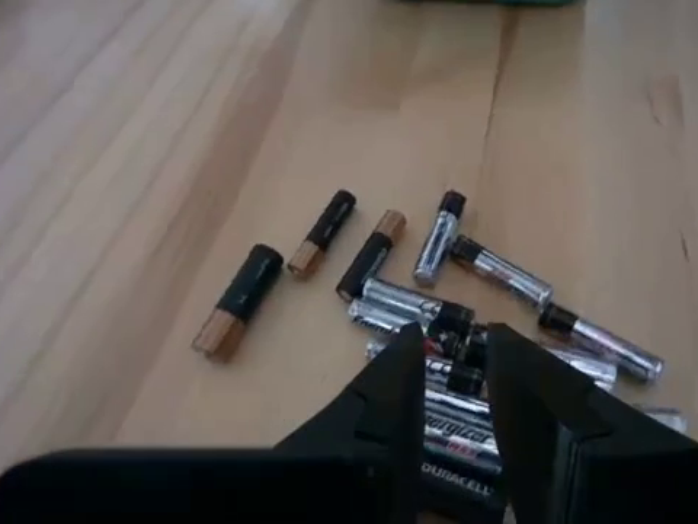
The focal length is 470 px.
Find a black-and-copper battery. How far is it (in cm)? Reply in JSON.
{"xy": [217, 341], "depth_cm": 17.5}
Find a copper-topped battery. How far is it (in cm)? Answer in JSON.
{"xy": [386, 235], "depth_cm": 19.6}
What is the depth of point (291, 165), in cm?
23.2
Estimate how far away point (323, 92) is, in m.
0.259
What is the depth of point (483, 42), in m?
0.269
